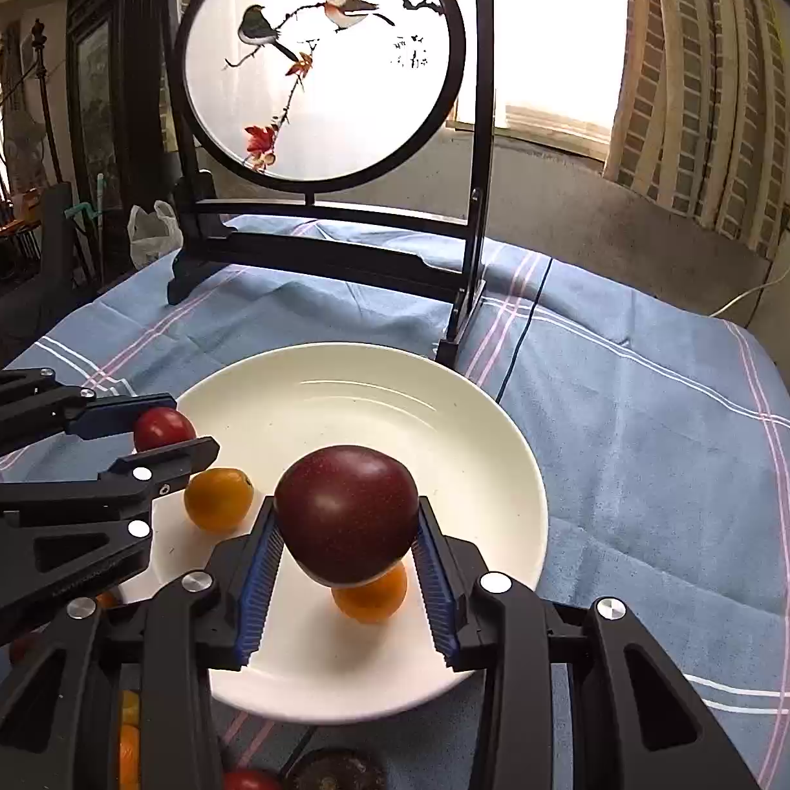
First claim: the tomato @ (217,496) is not nearer the camera than the red fruit @ (346,501). Second claim: the red fruit @ (346,501) is not nearer the camera than the tomato @ (217,496). Which is mistaken, the second claim or the first claim?
the second claim
If you stood in front of the camera facing into its lens, which hand would be on the side of the white plate @ (271,408): left or right?
right
Would pulling the tomato @ (217,496) toward the red fruit @ (346,501) mean dragging it to the left in the image?
no
If a finger tracing straight across the picture must touch the red fruit @ (346,501) before the tomato @ (217,496), does it start from the right or left?
right
